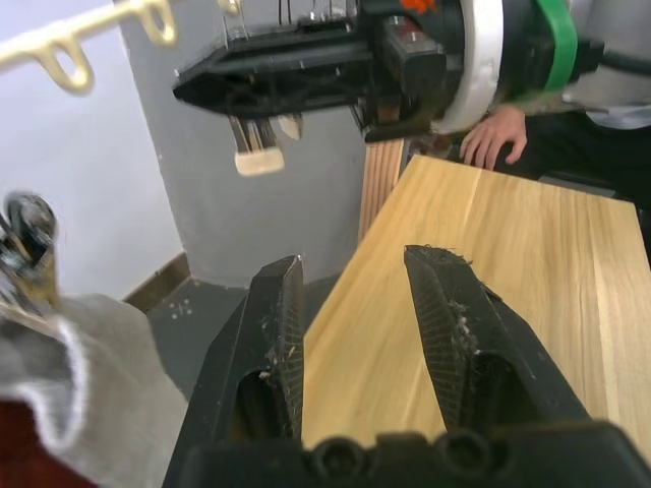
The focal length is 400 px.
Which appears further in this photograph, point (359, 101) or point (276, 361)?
point (359, 101)

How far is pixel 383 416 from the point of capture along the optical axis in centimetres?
29.5

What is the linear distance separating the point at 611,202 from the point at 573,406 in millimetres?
549

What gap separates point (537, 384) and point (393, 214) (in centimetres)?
42.4

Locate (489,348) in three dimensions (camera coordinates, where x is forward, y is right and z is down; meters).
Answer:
(0.065, 0.026, 0.017)

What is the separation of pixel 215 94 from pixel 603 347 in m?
0.378

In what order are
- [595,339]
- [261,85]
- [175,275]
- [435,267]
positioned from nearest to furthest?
[435,267], [261,85], [595,339], [175,275]

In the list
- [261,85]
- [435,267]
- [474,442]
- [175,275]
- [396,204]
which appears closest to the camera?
[474,442]

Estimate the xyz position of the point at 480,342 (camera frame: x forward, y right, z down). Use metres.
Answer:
(0.066, 0.025, 0.016)

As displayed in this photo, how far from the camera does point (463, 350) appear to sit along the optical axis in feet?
0.219

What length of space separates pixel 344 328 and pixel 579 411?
0.299 metres

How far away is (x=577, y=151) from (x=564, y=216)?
1.715ft

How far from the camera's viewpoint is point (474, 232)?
1.511 ft

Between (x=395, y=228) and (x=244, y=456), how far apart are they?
1.364 ft

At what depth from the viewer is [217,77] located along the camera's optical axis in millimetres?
138

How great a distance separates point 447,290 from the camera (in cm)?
7.7

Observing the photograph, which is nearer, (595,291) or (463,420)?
(463,420)

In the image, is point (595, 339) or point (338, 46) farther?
point (595, 339)

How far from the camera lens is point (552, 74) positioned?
0.142 m

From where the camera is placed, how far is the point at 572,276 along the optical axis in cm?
41.6

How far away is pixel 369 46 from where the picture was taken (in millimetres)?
143

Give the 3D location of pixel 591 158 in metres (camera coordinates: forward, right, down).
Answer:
(0.895, 0.586, -0.189)

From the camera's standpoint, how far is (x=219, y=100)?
14.6 centimetres
